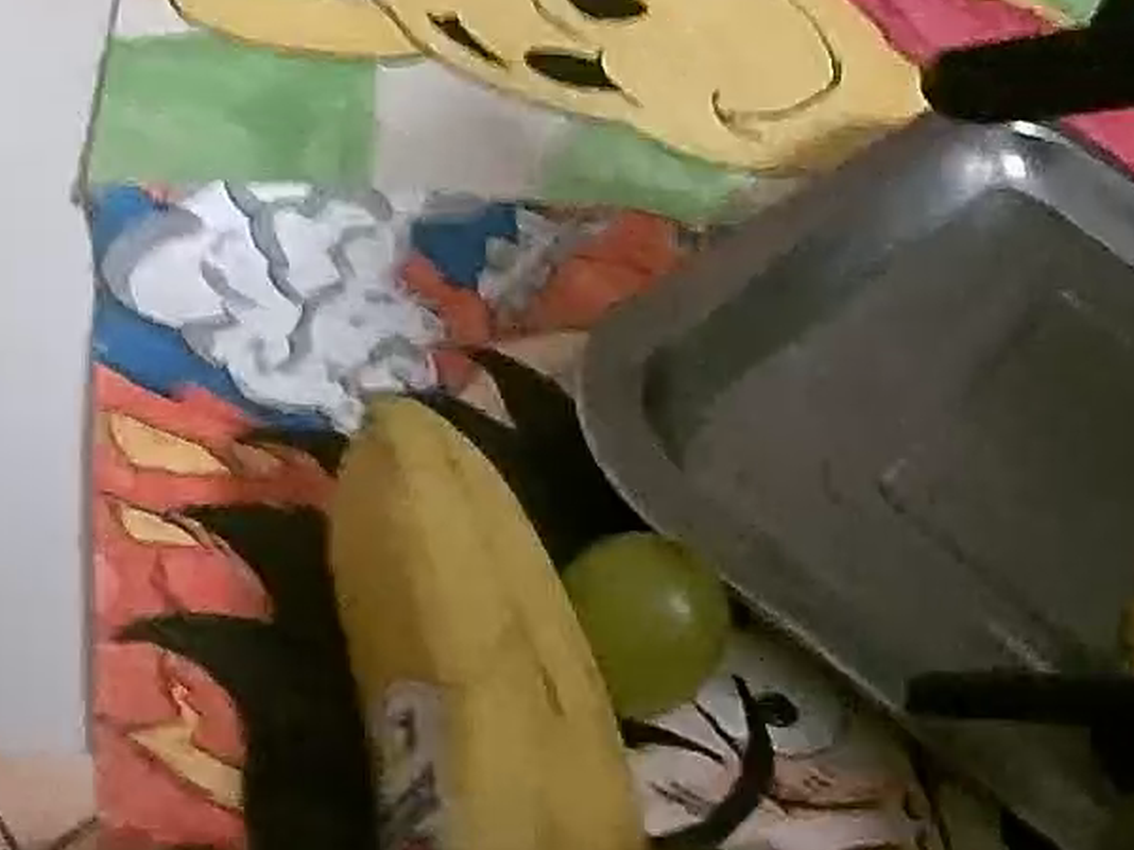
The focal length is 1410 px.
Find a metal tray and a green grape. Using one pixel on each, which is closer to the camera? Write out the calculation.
Metal tray: pixel (934, 399), depth ≈ 26.1 cm
Green grape: pixel (651, 611), depth ≈ 18.8 cm
Comparison: 18.8 < 26.1
Answer: green grape
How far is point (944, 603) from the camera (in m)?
0.227
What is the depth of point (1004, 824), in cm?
20.0
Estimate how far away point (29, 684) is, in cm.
17.9
